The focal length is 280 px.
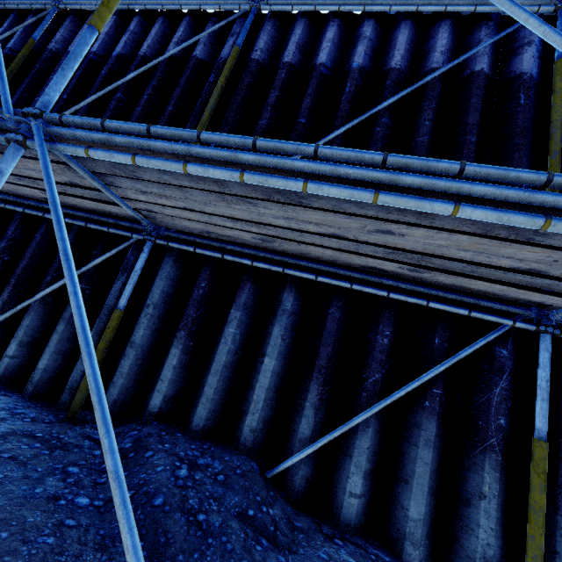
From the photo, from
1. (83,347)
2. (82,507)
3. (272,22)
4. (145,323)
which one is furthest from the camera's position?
(272,22)

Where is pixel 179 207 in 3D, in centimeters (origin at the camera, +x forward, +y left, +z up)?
(260, 94, 68)

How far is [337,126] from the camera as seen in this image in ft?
11.6

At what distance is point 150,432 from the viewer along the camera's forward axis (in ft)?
8.38

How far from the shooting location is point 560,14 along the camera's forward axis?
3.34 m

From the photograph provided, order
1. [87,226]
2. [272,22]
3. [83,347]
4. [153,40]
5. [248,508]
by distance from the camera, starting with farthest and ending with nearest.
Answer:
[153,40], [272,22], [87,226], [248,508], [83,347]

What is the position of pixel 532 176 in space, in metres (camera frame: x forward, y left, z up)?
(1.25, -1.12, 0.47)

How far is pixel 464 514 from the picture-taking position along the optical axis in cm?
226

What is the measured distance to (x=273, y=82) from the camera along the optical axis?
3967 mm

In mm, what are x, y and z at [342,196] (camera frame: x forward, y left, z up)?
(1390, -306, 419)

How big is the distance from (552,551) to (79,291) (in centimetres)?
363

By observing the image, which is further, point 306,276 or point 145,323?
point 145,323

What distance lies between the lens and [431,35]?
3832mm

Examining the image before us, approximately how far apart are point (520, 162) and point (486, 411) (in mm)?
2586

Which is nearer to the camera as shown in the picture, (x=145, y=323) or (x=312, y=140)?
(x=145, y=323)

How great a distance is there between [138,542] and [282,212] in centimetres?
190

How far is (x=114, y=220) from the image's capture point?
3.45m

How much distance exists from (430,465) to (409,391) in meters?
0.58

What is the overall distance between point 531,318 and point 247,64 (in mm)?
4781

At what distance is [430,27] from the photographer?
3914mm

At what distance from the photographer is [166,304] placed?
3.24 metres

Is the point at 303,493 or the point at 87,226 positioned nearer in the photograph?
the point at 303,493

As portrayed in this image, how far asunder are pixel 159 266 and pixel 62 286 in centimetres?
131
